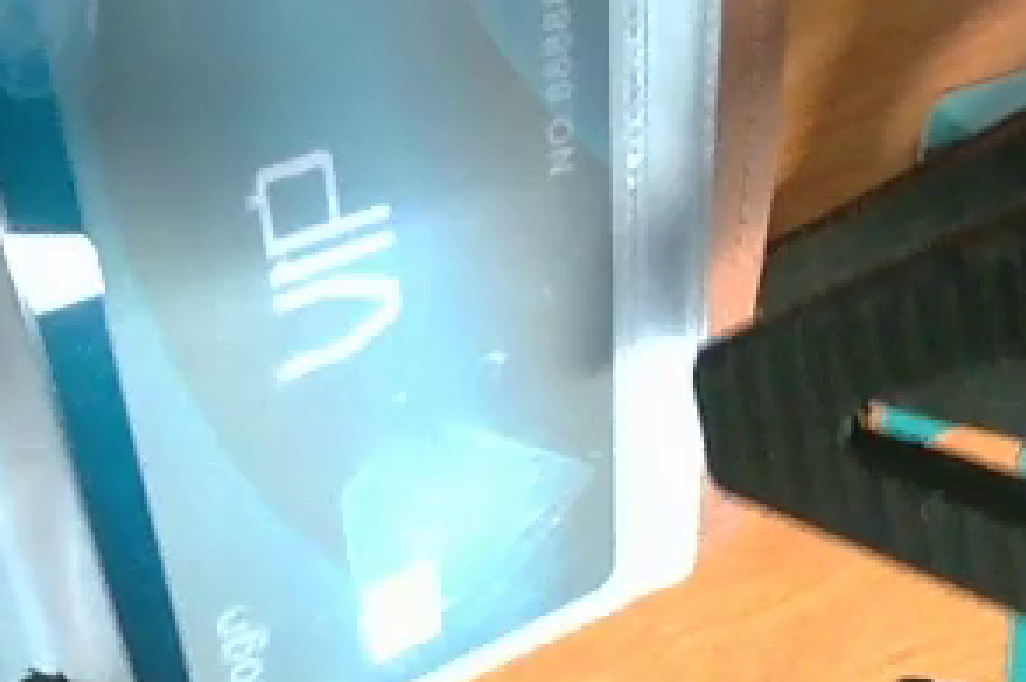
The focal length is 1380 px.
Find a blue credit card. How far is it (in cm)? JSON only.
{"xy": [313, 103], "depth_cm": 11.1}
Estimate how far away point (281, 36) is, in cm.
10.8
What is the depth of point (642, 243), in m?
0.14
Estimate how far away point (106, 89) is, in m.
0.10
